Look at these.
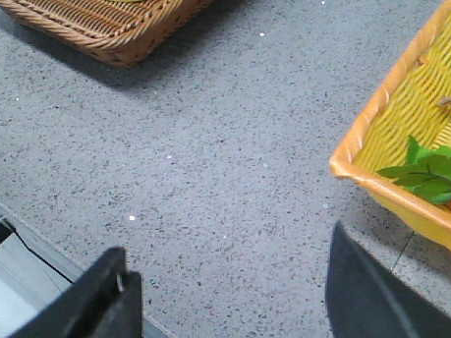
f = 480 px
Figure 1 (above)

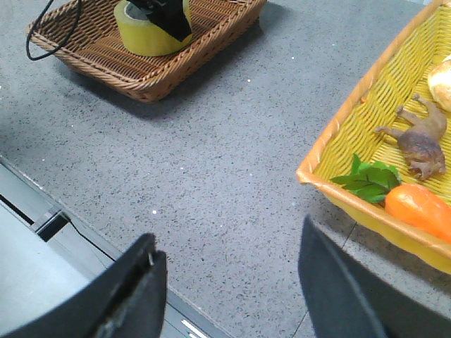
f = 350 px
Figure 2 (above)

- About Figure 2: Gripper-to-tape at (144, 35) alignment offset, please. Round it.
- left 12 centimetres, up 6 centimetres
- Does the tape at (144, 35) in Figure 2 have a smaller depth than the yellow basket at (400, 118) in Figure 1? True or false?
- false
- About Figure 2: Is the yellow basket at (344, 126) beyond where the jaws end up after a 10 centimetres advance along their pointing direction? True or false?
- true
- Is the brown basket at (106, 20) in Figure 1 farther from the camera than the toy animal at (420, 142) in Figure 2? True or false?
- true
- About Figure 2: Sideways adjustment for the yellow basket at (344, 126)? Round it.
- right 12 centimetres
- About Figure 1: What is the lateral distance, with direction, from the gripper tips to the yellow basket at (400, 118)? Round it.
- right 13 centimetres
